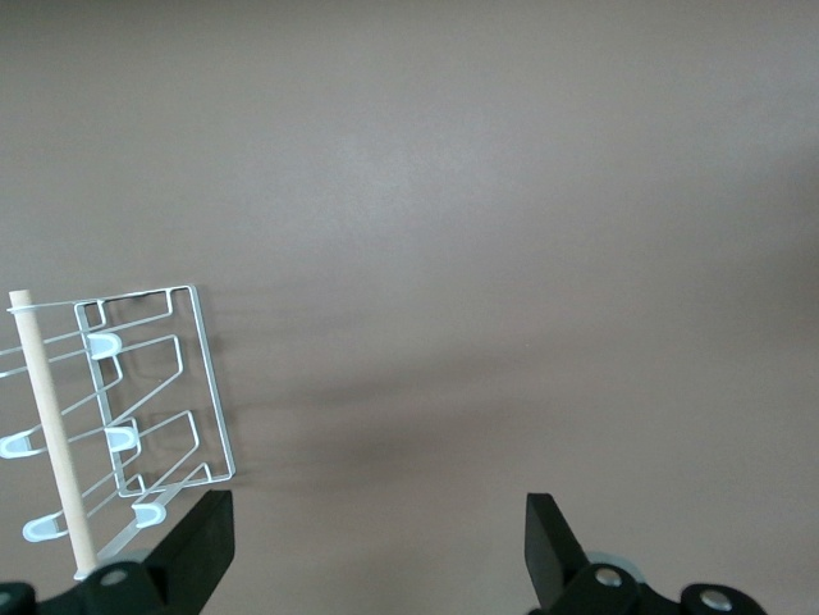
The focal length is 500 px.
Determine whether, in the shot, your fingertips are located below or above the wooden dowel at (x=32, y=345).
Below

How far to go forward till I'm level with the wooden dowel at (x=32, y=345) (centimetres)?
Approx. 22.1 cm

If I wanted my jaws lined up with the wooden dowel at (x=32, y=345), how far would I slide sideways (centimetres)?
Left 28.7 cm

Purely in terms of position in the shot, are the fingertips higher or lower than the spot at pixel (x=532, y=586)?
Higher

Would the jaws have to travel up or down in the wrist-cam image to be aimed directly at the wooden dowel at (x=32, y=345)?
Up

